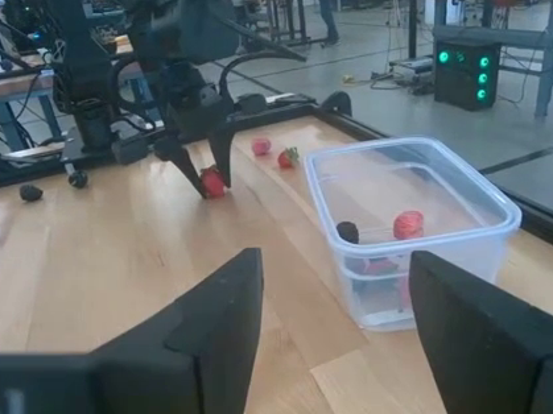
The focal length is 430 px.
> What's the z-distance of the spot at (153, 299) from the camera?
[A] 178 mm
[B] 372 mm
[B] 372 mm
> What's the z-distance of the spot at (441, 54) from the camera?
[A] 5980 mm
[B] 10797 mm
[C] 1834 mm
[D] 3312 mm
[D] 3312 mm
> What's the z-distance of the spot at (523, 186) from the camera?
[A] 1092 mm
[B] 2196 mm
[B] 2196 mm
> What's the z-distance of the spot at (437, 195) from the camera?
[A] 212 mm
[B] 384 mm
[B] 384 mm
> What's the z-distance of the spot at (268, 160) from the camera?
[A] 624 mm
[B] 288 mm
[A] 624 mm
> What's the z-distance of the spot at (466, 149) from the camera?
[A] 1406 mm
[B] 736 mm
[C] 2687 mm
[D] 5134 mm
[C] 2687 mm
